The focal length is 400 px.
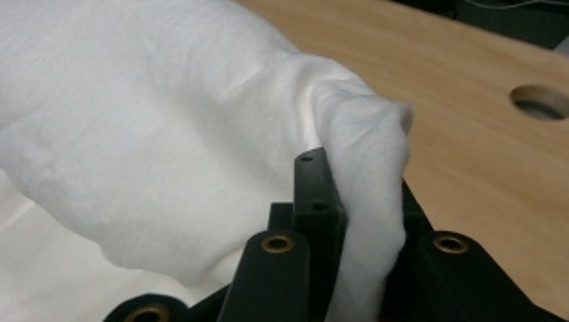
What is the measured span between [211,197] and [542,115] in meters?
0.295

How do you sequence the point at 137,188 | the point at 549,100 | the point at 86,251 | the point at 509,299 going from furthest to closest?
1. the point at 549,100
2. the point at 86,251
3. the point at 137,188
4. the point at 509,299

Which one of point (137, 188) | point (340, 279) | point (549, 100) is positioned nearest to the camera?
point (340, 279)

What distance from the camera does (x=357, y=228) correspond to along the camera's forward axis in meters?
0.082

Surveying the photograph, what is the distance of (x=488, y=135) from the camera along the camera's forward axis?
29.7 centimetres

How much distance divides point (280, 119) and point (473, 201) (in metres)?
0.177

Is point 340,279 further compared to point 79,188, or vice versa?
point 79,188

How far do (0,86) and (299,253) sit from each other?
17.9cm

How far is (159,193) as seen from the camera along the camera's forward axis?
6.36 inches

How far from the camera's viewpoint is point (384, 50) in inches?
15.48

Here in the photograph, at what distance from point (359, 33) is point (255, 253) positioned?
38.8 centimetres

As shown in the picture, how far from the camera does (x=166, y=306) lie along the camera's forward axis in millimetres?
61

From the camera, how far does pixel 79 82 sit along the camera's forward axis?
0.578 ft

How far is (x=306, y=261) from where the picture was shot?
0.068 meters

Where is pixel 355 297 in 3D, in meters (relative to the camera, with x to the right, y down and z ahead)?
(0.015, 0.028, 0.080)

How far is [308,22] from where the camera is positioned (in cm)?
44.4

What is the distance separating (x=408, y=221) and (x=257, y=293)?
0.121 feet

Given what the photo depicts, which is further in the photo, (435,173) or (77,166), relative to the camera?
(435,173)

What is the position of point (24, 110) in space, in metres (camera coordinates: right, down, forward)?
(-0.115, -0.022, 0.178)

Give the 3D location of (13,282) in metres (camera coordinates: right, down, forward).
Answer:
(-0.146, 0.066, 0.216)

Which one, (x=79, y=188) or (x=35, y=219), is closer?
(x=79, y=188)

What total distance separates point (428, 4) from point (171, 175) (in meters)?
1.876

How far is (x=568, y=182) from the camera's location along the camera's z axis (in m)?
0.258
